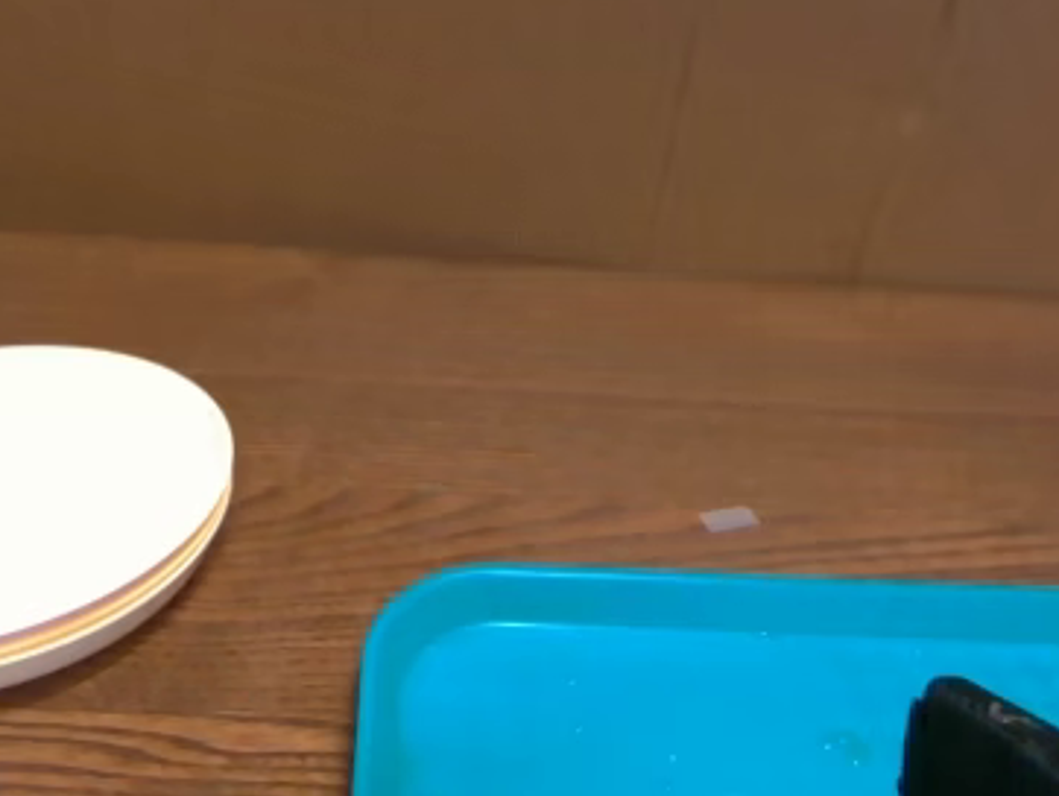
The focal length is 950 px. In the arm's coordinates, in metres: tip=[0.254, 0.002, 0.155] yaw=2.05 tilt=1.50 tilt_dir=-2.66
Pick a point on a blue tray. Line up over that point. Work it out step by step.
Blue tray: at (633, 727)
Spot straight below the gripper: below the picture
Gap right in the picture: about 0.075 m
Gap up in the picture: about 0.142 m
Picture right, in the arm's axes = (cos(yaw), sin(yaw)) = (cos(2.05), sin(2.05)) = (-0.461, 0.887)
Picture up, in the arm's axes = (-sin(yaw), cos(yaw)) = (-0.887, -0.461)
Move = gap right * picture right + gap up * picture up = 0.075 * (-0.461, 0.887) + 0.142 * (-0.887, -0.461) = (-0.161, 0.001) m
Target = tip + move = (0.254, 0.002) + (-0.161, 0.001) = (0.093, 0.003) m
Length of the move = sqrt((-0.161)^2 + 0.001^2) = 0.161 m
Lined up to begin with (within 0.02 m)? 0.161 >= 0.02, so no
